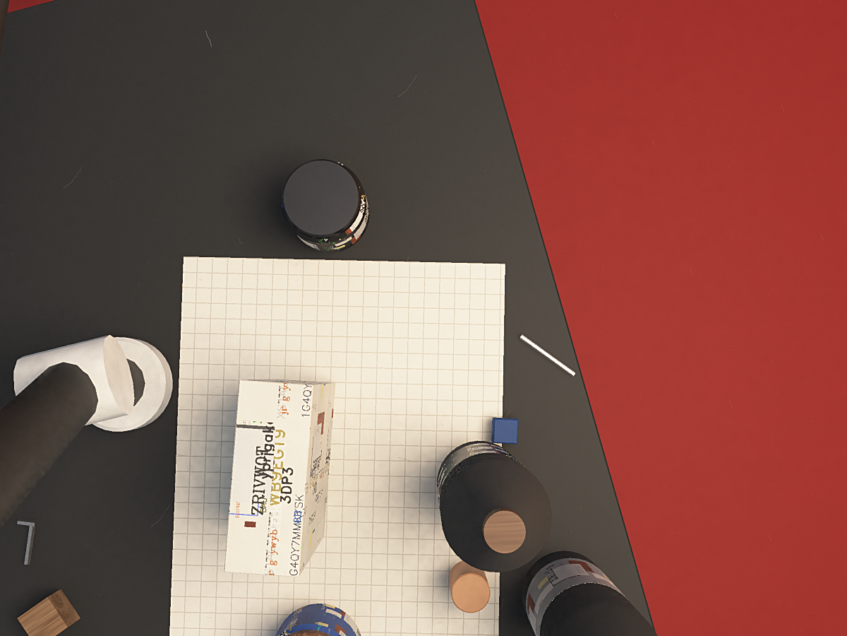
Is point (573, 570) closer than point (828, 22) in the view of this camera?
Yes

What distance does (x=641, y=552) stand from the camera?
193.6 cm

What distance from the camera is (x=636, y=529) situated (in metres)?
1.939

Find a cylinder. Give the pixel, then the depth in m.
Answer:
(469, 587), 0.931 m

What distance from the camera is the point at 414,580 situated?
999 mm

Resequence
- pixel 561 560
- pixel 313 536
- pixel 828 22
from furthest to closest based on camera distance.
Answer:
pixel 828 22, pixel 561 560, pixel 313 536

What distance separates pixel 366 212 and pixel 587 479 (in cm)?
35.5

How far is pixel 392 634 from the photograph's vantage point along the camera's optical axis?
996 millimetres

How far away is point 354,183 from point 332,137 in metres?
0.124

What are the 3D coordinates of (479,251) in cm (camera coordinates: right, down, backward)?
(5.9, -6.9, -102.0)

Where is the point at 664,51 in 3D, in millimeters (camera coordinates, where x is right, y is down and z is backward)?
(493, -544, -1996)

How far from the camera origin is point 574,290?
1967 millimetres

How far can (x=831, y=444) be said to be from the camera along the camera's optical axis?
1.949 meters

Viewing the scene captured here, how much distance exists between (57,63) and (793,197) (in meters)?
1.479

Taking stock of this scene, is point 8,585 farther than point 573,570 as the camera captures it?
Yes

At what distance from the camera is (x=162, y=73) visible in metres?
1.031

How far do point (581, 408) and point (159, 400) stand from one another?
430 mm

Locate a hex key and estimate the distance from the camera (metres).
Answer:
[29,538], 0.997 metres

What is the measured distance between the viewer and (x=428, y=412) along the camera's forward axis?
101.0 centimetres
